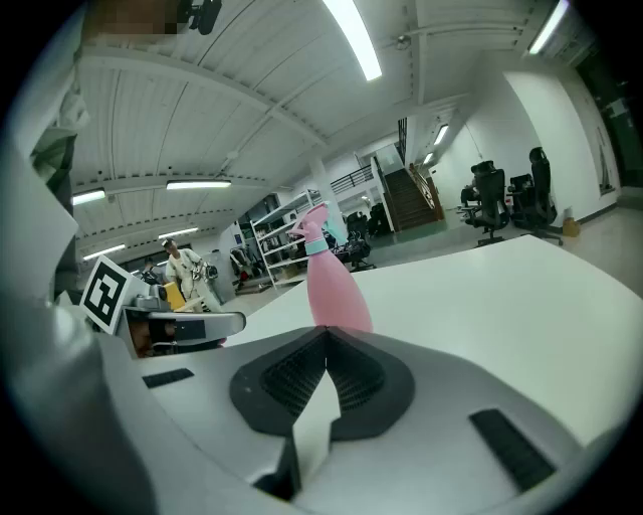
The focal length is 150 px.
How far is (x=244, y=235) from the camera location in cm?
496.1

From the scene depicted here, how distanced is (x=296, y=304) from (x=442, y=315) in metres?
0.38

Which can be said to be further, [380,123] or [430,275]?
[380,123]

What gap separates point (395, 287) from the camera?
0.34 m

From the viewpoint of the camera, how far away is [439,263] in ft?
1.12

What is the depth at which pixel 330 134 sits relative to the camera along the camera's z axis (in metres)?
2.59

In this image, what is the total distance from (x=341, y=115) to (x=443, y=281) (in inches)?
120.80

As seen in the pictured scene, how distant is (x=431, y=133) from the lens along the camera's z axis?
2.88 meters

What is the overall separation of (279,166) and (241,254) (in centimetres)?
321.6

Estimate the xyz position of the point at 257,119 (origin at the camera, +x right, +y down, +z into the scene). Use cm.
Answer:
(-95.9, -192.7, 165.5)

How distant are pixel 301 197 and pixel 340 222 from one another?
36.47 inches

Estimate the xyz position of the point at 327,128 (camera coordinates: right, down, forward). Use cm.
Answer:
(4.6, -235.2, 238.5)

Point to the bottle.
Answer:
[337,293]

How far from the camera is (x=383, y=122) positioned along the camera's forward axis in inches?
89.06

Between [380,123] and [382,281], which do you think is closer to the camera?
[382,281]

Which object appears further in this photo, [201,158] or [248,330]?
[201,158]

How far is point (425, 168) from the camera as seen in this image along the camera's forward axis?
445.5 centimetres

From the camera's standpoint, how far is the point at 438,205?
3395 millimetres
